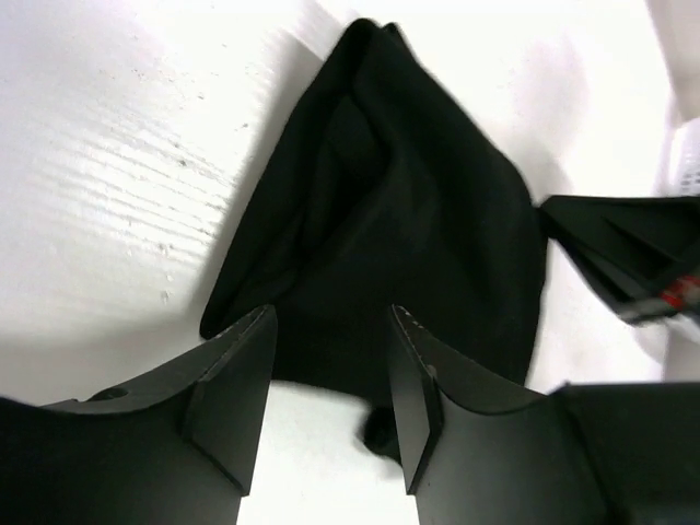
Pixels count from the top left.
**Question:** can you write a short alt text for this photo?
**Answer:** a robot gripper reaches toward dark fabric on a white surface.

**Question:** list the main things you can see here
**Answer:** black fabric, gripper fingers, white surface, dark blurry object on the right

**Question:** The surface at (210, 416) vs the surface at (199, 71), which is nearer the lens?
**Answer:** The surface at (210, 416).

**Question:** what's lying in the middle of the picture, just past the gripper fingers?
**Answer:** a crumpled black cloth

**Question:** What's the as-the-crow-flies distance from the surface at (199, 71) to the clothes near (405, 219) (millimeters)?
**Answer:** 107 millimetres.

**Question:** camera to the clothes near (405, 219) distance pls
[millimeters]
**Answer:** 202 millimetres.

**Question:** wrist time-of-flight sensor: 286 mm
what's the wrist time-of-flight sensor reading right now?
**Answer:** it's reading 286 mm.

